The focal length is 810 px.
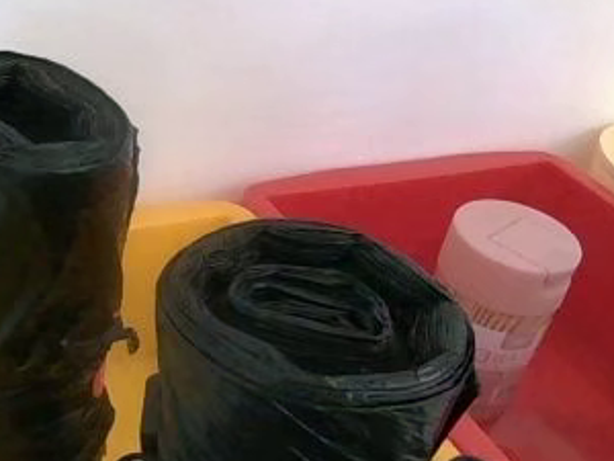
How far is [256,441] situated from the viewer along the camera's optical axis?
0.396 feet

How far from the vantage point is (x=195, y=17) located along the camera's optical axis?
0.951ft

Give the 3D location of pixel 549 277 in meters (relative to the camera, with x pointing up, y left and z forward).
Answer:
(-0.019, -0.093, 0.320)

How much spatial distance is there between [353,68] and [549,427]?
0.609 feet

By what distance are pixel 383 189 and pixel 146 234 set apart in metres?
0.117

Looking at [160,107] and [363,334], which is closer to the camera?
[363,334]

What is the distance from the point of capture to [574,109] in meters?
0.444

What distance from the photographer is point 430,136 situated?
39.1 cm

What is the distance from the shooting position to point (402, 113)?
373 mm

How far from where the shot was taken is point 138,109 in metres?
0.296

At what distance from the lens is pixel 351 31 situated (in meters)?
0.332

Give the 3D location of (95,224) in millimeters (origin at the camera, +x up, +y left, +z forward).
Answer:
(1, 43, 163)

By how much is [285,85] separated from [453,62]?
0.088 meters

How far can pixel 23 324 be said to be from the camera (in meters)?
0.164

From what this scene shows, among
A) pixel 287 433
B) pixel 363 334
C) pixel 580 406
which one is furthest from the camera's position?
pixel 580 406

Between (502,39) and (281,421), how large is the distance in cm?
30.4

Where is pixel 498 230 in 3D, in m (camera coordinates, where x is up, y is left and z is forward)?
(-0.001, -0.078, 0.339)

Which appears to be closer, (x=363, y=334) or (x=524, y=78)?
(x=363, y=334)

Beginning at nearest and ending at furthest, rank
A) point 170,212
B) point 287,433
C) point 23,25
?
point 287,433, point 23,25, point 170,212

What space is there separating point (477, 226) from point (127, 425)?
0.162 meters

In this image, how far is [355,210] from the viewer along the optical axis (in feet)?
1.220

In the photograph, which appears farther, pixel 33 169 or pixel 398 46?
pixel 398 46

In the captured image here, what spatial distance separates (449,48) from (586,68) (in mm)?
101
